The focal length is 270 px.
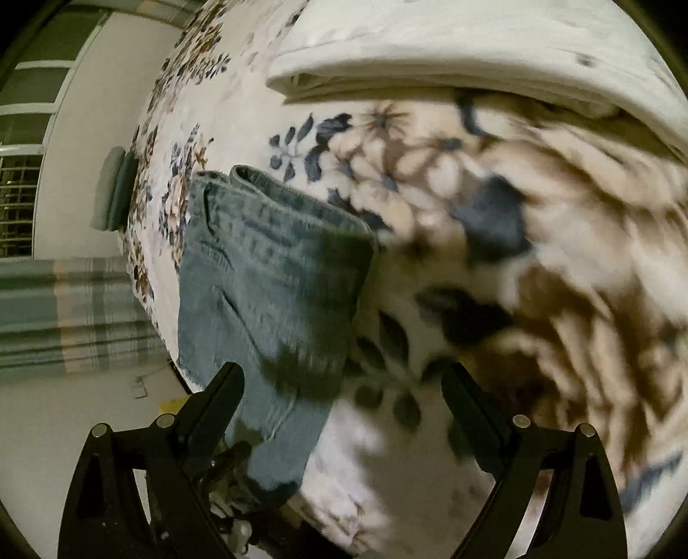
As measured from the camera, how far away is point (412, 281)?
0.487ft

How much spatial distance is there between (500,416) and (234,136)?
32.6 centimetres

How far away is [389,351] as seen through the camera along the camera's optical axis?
0.163 meters

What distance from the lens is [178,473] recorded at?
4.5 centimetres

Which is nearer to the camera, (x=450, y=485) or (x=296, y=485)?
(x=450, y=485)

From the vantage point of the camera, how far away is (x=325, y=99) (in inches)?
6.66

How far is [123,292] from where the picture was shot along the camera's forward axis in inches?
43.39

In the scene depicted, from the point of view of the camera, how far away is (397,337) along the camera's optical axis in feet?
0.521

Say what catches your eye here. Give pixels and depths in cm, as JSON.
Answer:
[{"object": "floral bedspread", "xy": [430, 181], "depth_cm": 13.3}]

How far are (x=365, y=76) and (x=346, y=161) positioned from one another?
0.205ft

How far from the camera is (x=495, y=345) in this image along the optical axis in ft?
0.399

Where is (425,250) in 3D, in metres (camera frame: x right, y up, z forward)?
(0.048, 0.023, 0.141)

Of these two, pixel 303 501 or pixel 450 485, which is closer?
pixel 450 485

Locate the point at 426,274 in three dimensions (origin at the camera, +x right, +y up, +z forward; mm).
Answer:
(49, 9, 143)

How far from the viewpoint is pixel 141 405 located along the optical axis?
1.103 metres

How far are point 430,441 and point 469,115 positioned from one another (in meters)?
0.206

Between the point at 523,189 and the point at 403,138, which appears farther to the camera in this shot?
the point at 403,138

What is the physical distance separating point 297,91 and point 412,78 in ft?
0.336
